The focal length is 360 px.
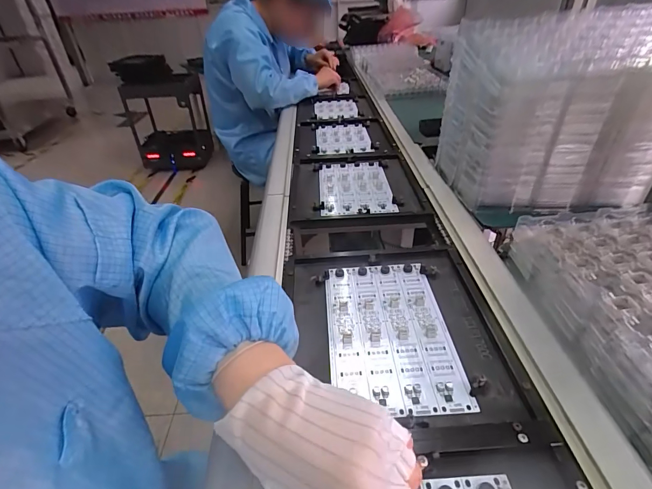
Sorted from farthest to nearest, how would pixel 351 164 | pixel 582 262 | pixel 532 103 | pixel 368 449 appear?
pixel 351 164, pixel 532 103, pixel 582 262, pixel 368 449

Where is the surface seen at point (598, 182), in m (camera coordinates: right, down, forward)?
(0.428, -0.098, 0.567)

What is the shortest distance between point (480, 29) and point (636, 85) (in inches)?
9.14

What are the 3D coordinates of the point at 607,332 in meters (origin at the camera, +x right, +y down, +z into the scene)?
(0.258, 0.080, 0.332)

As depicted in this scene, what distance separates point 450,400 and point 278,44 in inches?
51.19

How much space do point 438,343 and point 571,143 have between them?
0.369 m

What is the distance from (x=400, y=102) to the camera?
4.012 ft

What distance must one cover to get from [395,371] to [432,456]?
0.089 meters

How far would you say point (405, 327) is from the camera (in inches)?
15.98

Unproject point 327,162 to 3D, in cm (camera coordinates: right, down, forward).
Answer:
(0.3, -18.2, 80.1)

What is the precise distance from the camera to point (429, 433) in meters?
0.301

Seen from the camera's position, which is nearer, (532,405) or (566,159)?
(532,405)

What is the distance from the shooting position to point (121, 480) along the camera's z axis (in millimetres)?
247

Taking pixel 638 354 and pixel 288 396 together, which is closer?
pixel 288 396

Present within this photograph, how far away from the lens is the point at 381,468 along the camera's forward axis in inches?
8.00

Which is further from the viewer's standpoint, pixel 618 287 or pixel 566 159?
pixel 566 159

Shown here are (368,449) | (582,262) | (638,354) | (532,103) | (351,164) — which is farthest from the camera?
(351,164)

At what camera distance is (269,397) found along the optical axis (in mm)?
223

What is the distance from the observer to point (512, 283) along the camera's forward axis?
1.466 feet

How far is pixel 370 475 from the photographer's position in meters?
0.197

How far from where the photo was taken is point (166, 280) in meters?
0.305

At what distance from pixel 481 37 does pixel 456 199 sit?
25.2 cm
